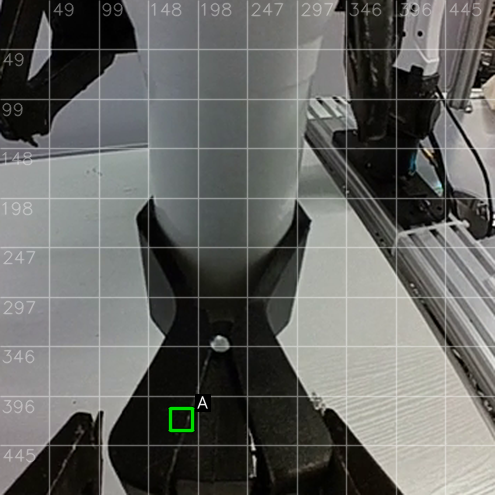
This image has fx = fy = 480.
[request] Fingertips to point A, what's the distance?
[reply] approximately 0.6 in
